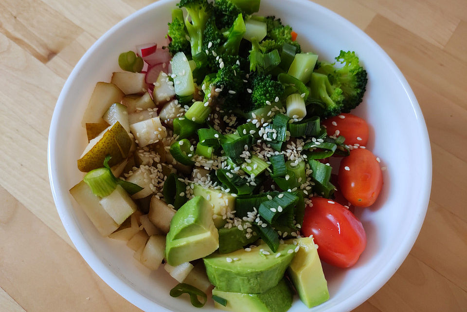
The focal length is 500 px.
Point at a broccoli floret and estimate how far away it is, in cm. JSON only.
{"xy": [347, 78], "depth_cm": 27.0}
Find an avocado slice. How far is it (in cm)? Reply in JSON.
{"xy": [248, 268], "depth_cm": 22.4}
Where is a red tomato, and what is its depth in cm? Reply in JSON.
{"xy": [334, 232], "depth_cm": 24.3}
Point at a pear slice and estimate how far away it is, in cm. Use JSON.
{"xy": [93, 208], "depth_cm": 23.9}
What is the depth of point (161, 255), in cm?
24.4
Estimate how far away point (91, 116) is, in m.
0.258
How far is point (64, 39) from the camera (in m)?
0.311
